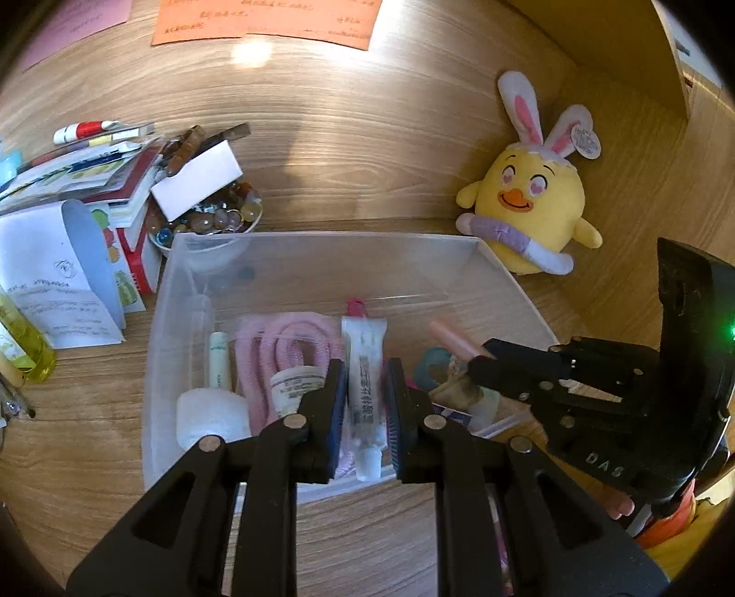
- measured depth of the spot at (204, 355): 17 centimetres.
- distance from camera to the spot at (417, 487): 16 centimetres.
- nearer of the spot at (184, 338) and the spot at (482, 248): The spot at (184, 338).
